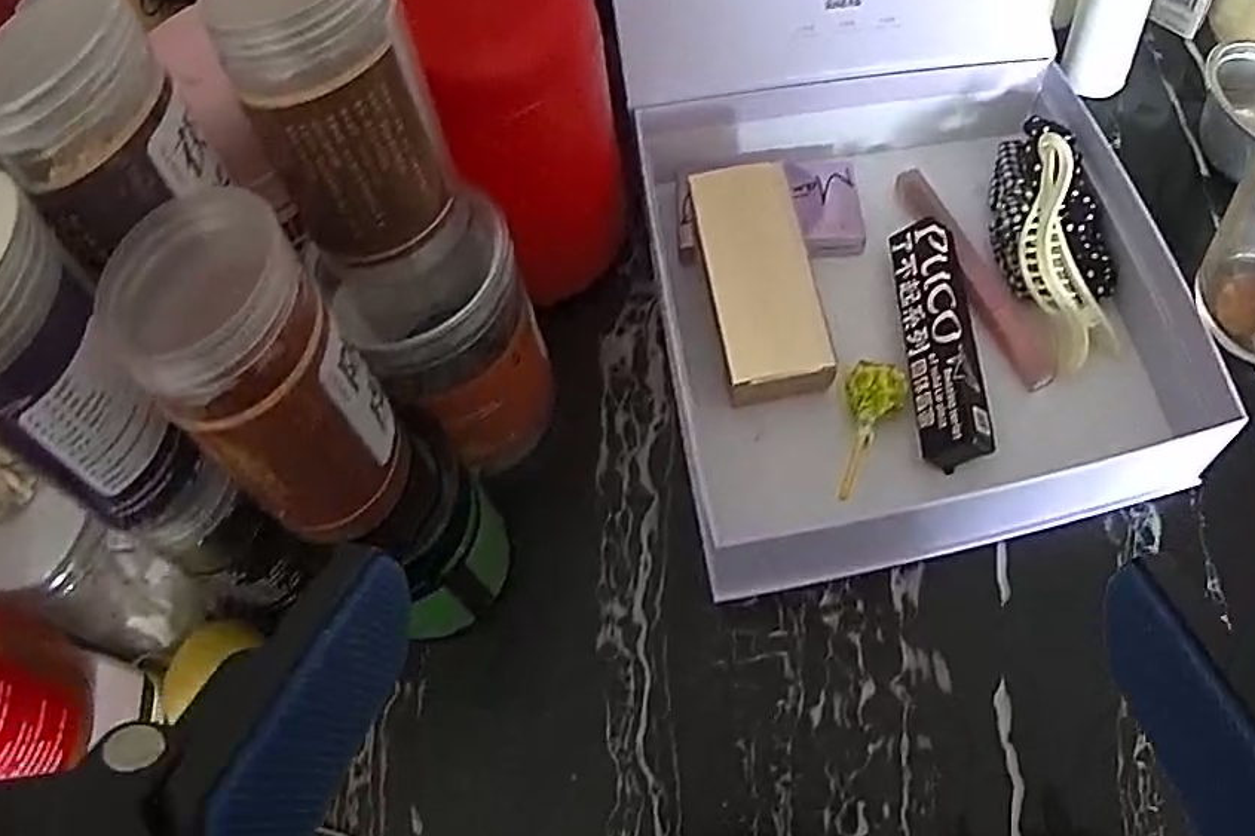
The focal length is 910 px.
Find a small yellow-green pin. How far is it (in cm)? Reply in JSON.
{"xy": [868, 401], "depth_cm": 37.9}
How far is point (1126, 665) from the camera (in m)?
0.104
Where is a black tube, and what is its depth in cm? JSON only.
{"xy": [942, 342], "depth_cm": 39.0}
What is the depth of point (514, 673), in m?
0.335
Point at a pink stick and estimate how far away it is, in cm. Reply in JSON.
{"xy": [976, 275], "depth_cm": 42.7}
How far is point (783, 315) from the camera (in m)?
0.380
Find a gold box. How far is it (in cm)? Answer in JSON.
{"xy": [761, 282], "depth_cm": 38.6}
